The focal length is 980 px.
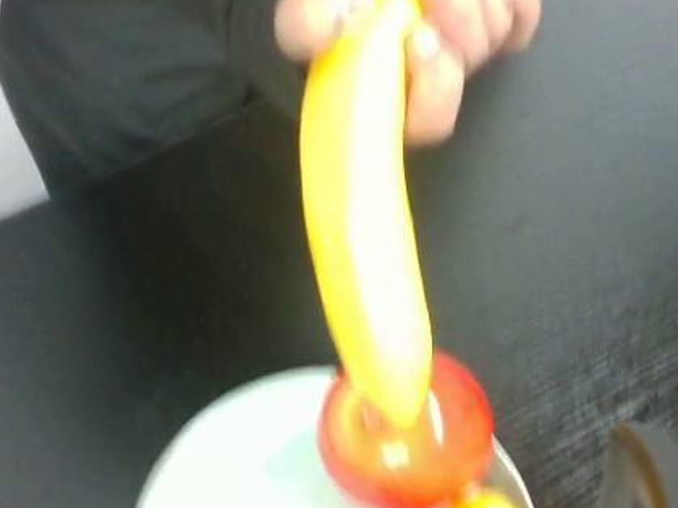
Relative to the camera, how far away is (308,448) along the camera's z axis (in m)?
0.472

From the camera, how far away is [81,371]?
0.521 m

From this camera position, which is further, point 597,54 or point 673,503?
point 597,54

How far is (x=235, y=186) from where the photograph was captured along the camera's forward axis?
60.2 centimetres

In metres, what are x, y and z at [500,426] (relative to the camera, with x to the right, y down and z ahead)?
(0.080, 0.085, 0.485)

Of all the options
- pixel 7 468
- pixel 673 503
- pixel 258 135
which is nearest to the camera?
pixel 673 503

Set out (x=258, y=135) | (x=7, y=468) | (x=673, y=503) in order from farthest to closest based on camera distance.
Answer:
(x=258, y=135) > (x=7, y=468) > (x=673, y=503)

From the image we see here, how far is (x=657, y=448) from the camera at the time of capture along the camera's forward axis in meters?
0.103

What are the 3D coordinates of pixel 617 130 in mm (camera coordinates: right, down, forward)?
(167, -74, 606)

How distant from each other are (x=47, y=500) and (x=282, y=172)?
243 mm

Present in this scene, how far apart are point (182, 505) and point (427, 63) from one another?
0.788ft

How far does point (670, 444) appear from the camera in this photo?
104 millimetres

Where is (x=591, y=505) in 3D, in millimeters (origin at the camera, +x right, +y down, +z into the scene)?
(117, 117, 457)

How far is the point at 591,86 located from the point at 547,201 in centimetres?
10.1

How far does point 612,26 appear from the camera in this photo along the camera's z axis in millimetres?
664

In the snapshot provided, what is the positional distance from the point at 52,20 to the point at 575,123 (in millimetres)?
324

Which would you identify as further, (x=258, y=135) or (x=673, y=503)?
(x=258, y=135)

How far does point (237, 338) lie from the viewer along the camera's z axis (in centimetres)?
53.0

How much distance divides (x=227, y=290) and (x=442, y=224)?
129 millimetres

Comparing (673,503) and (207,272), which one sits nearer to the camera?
(673,503)

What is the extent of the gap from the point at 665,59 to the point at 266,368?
0.331 metres

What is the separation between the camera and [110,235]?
1.911 ft

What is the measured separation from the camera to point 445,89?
0.344m
